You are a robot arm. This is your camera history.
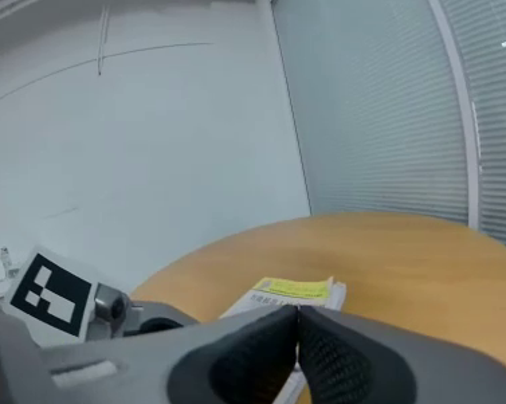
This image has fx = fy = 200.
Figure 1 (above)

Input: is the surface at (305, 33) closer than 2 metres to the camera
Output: Yes.
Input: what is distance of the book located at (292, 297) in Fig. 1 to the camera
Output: The distance from the camera to the book located at (292, 297) in Fig. 1 is 0.34 metres.
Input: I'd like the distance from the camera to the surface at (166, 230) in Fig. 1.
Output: In camera coordinates, the surface at (166, 230) in Fig. 1 has a depth of 1.49 metres.
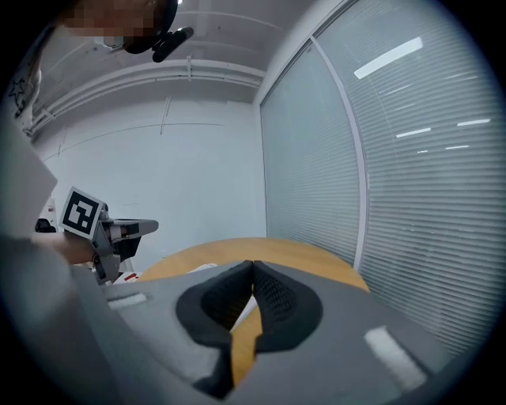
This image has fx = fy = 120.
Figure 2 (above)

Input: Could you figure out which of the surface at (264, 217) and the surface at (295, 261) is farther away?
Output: Of the surface at (264, 217) and the surface at (295, 261), the one farther from the camera is the surface at (264, 217).
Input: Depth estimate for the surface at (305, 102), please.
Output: The distance between the lens and the surface at (305, 102) is 0.75 metres.
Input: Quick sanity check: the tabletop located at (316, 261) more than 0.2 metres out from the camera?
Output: Yes.
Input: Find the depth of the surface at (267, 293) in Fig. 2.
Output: The distance from the camera to the surface at (267, 293) in Fig. 2 is 0.08 metres.
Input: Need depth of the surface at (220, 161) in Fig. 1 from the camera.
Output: The photo places the surface at (220, 161) in Fig. 1 at a depth of 1.55 metres.
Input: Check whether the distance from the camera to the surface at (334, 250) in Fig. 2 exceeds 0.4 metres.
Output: Yes.
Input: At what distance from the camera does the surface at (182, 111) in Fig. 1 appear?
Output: The estimated depth of the surface at (182, 111) in Fig. 1 from the camera is 1.48 metres.
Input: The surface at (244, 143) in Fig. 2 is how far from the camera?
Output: The camera sees the surface at (244, 143) in Fig. 2 at a depth of 1.68 metres.
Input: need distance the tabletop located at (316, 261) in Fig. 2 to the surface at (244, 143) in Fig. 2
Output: Taking depth into account, the tabletop located at (316, 261) in Fig. 2 and the surface at (244, 143) in Fig. 2 are 1.71 metres apart.
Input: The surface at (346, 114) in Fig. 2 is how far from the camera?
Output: The surface at (346, 114) in Fig. 2 sits 0.48 metres from the camera.
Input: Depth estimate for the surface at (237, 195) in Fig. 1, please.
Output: Seen from the camera, the surface at (237, 195) in Fig. 1 lies at a depth of 1.58 metres.
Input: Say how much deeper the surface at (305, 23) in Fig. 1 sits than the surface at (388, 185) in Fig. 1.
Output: The surface at (305, 23) in Fig. 1 sits deeper in the scene than the surface at (388, 185) in Fig. 1, by 0.25 metres.
